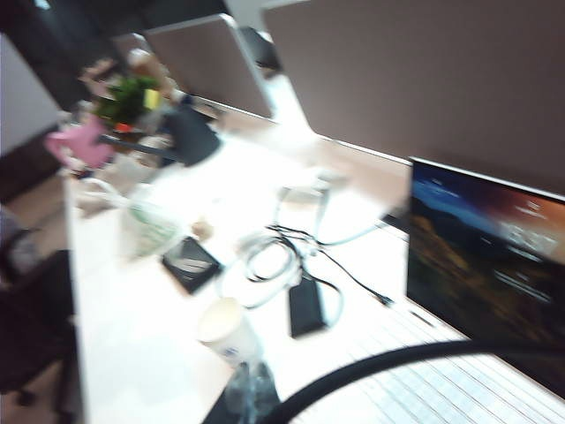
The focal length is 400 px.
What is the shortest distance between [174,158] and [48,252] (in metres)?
2.441

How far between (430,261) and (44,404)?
2.041 m

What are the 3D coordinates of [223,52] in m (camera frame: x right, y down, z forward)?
(-0.197, -0.489, 1.246)

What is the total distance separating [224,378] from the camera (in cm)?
57.7

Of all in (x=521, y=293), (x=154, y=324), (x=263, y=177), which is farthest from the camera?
(x=263, y=177)

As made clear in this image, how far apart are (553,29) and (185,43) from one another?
136.0 centimetres

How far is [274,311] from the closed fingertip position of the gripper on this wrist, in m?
0.557

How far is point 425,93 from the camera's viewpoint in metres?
0.623

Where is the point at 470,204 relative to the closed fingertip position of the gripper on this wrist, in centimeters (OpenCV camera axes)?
(19.7, -4.3, 31.8)

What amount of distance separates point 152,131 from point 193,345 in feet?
3.384

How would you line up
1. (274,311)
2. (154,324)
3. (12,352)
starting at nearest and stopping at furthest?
(274,311)
(154,324)
(12,352)

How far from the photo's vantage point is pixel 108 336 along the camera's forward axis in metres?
0.772

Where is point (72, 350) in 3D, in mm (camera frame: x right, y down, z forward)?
(-970, 631, 1822)

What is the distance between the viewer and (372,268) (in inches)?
24.53

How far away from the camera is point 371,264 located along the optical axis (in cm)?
63.1

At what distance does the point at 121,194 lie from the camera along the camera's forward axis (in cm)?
130.1

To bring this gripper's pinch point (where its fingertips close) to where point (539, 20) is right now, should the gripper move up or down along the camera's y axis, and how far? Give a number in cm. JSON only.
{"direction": "up", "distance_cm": 23.4}

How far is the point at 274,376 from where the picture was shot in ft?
1.788

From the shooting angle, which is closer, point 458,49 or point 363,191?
point 458,49

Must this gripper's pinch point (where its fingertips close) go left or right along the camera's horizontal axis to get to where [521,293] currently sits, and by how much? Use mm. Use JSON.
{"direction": "right", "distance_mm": 234}

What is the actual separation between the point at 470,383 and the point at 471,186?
207mm

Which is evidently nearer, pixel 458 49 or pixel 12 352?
pixel 458 49

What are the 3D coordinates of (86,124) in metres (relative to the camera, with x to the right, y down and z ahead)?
(-0.780, -0.331, 1.562)

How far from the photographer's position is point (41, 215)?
13.101 ft

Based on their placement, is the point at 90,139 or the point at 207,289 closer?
the point at 207,289

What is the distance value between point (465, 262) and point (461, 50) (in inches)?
10.95

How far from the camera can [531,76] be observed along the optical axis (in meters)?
0.463
